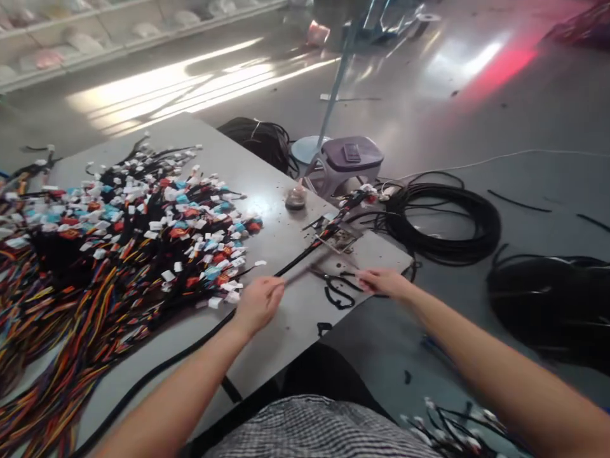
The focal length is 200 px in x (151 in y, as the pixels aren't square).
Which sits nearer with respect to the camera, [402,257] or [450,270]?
[402,257]

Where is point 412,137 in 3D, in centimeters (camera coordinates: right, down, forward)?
(98.4, -115.6, 219.6)

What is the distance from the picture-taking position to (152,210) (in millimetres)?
465

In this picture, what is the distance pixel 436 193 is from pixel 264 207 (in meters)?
1.483

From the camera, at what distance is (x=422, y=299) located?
15.51 inches

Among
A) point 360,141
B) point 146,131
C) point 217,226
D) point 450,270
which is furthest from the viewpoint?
point 450,270

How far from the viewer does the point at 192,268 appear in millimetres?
455

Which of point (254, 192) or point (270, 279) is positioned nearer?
point (270, 279)

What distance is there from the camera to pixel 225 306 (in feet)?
1.604

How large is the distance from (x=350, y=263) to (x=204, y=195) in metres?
0.509

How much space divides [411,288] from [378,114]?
2462 mm

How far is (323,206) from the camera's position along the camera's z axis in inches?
26.36

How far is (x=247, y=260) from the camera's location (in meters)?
0.567

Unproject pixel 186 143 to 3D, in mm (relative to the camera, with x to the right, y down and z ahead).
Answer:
(-470, -451, 722)

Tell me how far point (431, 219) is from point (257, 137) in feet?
4.899

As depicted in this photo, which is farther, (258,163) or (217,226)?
(258,163)

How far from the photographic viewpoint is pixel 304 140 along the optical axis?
160.0 cm

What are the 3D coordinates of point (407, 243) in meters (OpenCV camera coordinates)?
(0.664, 0.130, 1.523)

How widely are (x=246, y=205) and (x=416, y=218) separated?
4.358ft

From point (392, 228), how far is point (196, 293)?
55.51 inches

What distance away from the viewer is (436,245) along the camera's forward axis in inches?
61.48

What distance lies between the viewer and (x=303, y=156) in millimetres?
1618

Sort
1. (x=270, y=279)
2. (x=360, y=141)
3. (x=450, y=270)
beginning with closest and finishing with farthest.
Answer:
(x=270, y=279) → (x=360, y=141) → (x=450, y=270)
